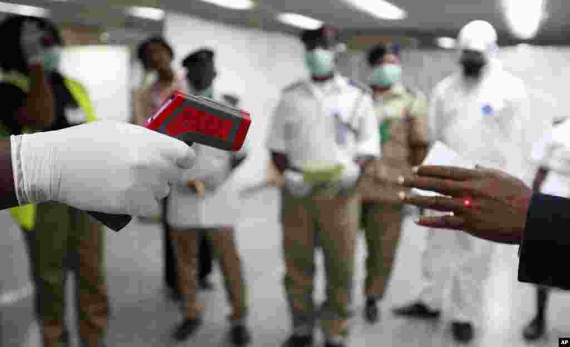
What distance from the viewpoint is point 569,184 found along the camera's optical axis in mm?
2152

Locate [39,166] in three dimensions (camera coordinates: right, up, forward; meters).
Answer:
(-0.36, 0.01, 0.77)

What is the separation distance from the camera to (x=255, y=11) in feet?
10.7

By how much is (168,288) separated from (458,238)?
1.53 meters

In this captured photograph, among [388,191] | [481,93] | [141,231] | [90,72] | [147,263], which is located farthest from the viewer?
[90,72]

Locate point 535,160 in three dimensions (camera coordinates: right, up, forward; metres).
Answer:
(1.09, 0.06, 2.25)

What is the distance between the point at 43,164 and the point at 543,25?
2.76 meters

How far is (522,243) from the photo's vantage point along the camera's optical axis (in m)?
0.75

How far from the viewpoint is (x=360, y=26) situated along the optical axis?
322cm

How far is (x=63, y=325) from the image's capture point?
194cm

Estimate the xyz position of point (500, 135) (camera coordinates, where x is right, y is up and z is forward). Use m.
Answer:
(0.85, 0.15, 2.06)

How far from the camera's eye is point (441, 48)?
4.34 metres

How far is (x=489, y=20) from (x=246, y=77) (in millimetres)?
3120

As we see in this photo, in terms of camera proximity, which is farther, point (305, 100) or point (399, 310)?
point (399, 310)

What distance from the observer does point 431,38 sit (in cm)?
409

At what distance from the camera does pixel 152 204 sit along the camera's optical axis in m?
0.82

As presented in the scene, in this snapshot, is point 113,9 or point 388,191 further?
point 113,9

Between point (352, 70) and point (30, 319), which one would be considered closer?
point (30, 319)

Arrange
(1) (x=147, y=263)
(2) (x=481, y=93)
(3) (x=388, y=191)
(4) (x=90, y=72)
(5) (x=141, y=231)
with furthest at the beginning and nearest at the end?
(4) (x=90, y=72) → (5) (x=141, y=231) → (1) (x=147, y=263) → (3) (x=388, y=191) → (2) (x=481, y=93)

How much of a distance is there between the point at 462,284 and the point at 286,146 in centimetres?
96

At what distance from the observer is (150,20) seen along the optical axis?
3.65 m

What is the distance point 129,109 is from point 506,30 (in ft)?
11.8

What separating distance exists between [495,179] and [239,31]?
3.77 meters
